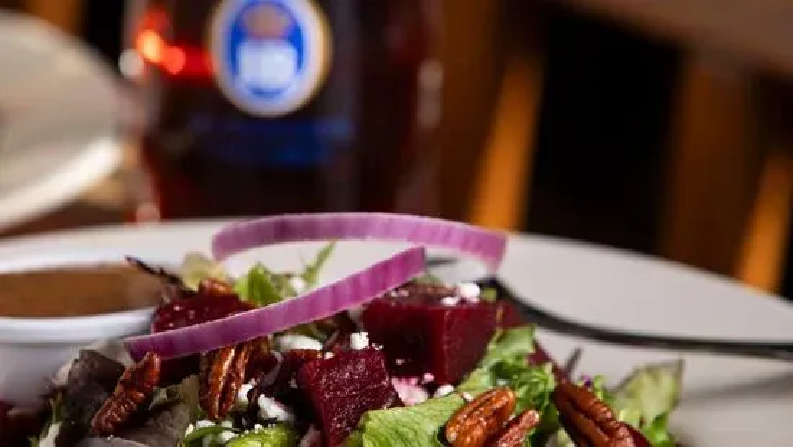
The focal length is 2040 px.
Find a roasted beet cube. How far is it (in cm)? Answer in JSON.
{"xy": [430, 330], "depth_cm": 44.1}
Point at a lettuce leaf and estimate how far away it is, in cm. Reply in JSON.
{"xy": [277, 281], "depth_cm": 46.9}
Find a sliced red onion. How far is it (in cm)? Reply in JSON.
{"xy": [284, 310], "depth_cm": 43.5}
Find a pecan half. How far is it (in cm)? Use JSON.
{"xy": [127, 394], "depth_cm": 42.6}
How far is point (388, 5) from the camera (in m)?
0.663
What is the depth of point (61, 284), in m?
0.480
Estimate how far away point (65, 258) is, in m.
0.492
